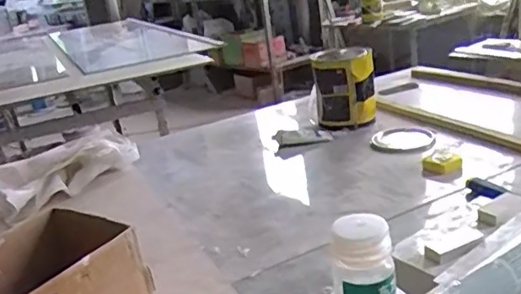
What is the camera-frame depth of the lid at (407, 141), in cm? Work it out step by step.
Edges: (370, 141), (435, 139)
Actual span across the line of sight ≈ 14.7 cm
Span in pixels = √((435 - 370)² + (141 - 139)²) = 65 px
Focal length ≈ 560 px
Distance = focal length · actual span / span in pixels = 560 · 14.7 / 65 = 126.6 cm
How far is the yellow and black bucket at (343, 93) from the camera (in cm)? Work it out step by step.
Edges: (341, 48), (341, 128)
Actual span across the line of sight ≈ 20.1 cm
Span in pixels = 128 - 48 = 80 px
Distance = focal length · actual span / span in pixels = 560 · 20.1 / 80 = 140.7 cm
